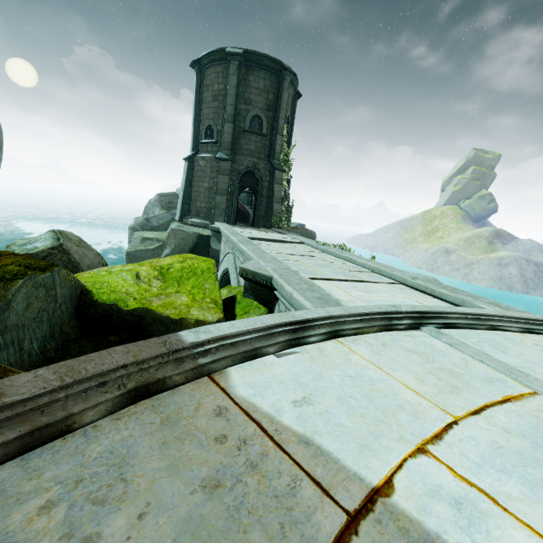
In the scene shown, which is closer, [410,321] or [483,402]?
[483,402]

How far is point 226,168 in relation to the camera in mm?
16359

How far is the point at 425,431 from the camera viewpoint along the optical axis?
1.79 metres

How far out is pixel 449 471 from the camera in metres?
1.52

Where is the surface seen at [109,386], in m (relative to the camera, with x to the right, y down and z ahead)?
(-1.01, 0.72, 1.69)

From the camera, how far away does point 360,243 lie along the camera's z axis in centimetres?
7175

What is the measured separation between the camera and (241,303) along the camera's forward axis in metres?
5.54

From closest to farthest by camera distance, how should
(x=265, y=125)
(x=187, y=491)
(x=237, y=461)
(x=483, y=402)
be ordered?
(x=187, y=491), (x=237, y=461), (x=483, y=402), (x=265, y=125)

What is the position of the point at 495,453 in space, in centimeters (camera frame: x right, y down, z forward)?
(139, 113, 169)

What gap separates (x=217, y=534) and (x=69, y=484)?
2.28ft

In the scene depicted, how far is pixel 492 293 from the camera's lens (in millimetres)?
35000

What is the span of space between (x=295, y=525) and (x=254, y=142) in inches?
714

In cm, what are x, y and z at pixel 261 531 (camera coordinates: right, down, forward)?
(-4, 107, 112)

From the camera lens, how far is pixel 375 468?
147cm

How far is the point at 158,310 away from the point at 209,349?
2.21 metres

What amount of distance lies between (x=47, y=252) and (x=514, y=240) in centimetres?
5802

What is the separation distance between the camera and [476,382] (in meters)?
2.49

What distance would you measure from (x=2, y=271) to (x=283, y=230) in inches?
588

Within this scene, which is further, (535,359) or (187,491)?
(535,359)

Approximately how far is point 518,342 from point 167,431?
441 cm

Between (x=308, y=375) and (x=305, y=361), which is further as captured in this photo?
(x=305, y=361)

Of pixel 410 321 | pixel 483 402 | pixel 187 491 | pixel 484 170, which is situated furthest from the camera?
pixel 484 170

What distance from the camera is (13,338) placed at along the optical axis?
2.66 m
